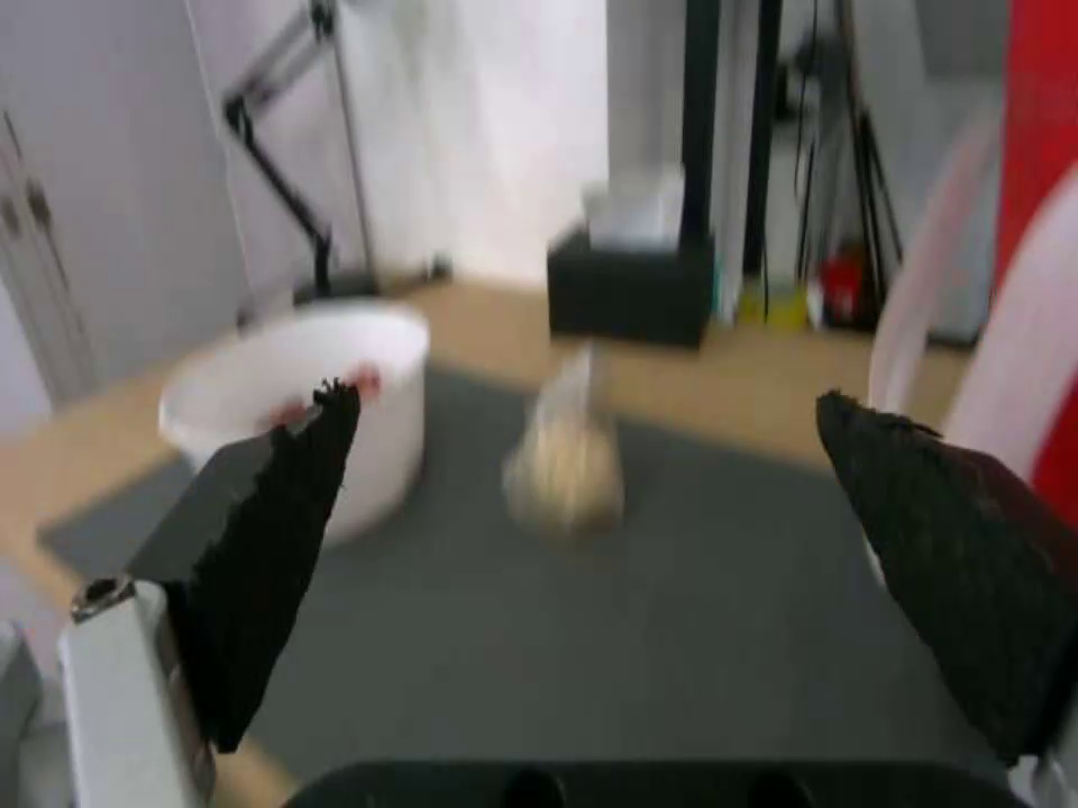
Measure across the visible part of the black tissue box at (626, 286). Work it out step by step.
Physical span ≈ 21.3 cm
Edge pixels: (548, 279), (712, 294)
Span in pixels = √((712 - 548)² + (294 - 279)²) = 165 px
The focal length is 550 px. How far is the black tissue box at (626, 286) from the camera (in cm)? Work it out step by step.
Distance from the camera = focal length × physical span / span in pixels = 550 × 21.3 / 165 = 71.0 cm
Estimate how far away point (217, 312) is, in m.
1.24
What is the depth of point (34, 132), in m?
0.90
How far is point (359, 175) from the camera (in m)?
1.06
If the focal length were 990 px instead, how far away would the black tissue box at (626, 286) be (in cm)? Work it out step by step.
Distance from the camera = focal length × physical span / span in pixels = 990 × 21.3 / 165 = 127.8 cm
